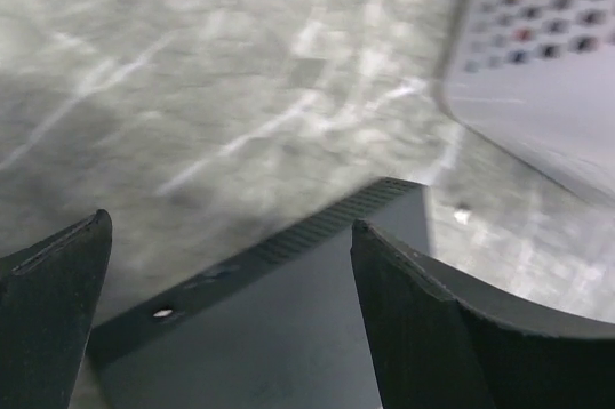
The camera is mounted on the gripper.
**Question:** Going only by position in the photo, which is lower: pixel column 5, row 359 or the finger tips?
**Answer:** pixel column 5, row 359

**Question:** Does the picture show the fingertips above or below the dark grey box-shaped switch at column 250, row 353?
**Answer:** above

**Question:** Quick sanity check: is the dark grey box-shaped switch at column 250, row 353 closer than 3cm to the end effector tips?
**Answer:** no

